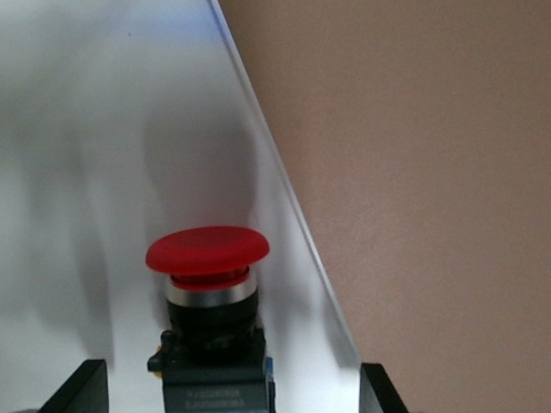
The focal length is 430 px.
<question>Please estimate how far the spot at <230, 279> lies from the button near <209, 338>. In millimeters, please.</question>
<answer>19 millimeters</answer>
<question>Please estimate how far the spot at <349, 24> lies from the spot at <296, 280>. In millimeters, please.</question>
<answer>207 millimeters</answer>
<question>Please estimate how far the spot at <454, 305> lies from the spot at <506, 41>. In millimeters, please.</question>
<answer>186 millimeters</answer>
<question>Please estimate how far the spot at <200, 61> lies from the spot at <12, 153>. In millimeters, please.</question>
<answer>75 millimeters</answer>
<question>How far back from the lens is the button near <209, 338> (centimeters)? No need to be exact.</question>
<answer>13 centimeters</answer>
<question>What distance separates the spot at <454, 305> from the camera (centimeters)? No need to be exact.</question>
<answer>31 centimeters</answer>
